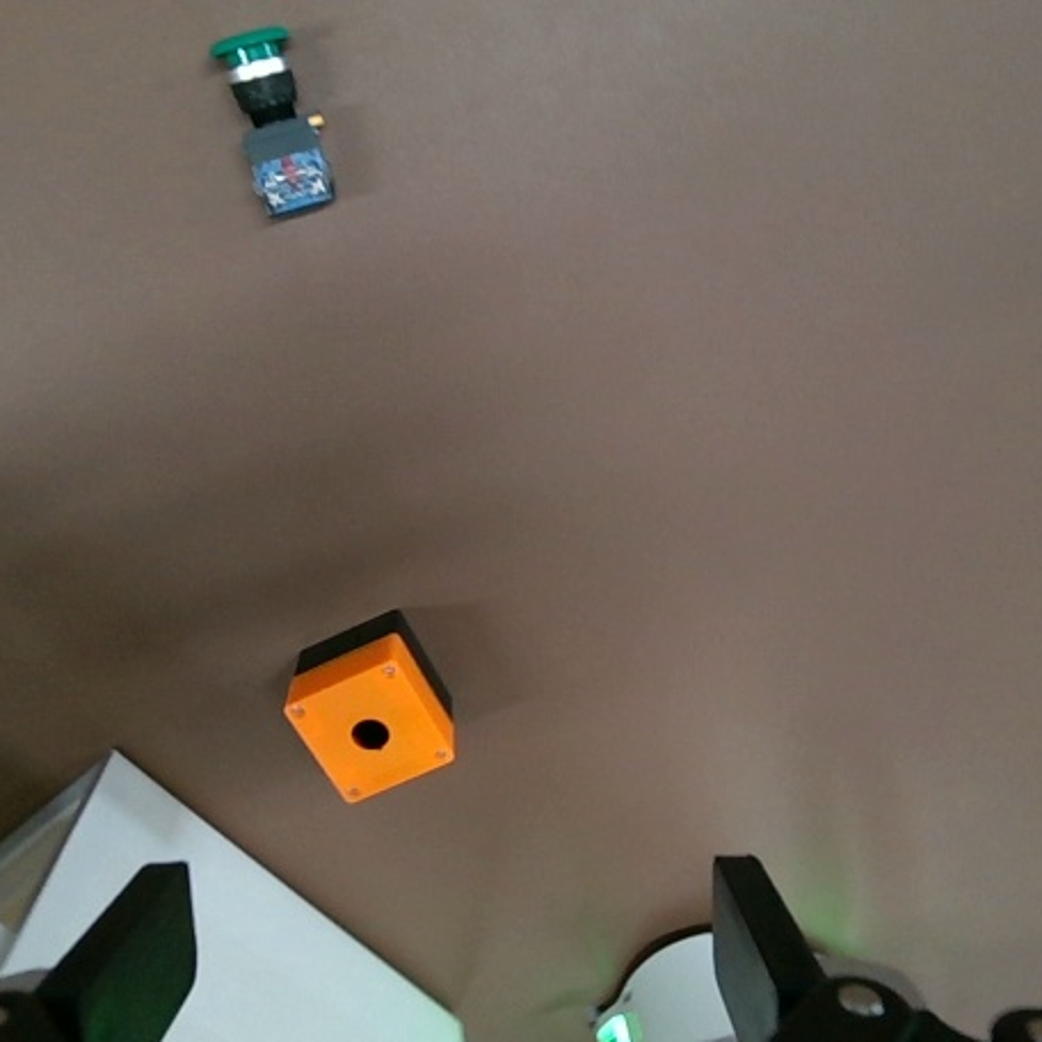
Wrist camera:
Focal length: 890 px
narrower than 0.05 meters, the orange box? (yes/no)
=> no
distance from camera to the orange box? Roughly is fine.
=> ~0.50 meters
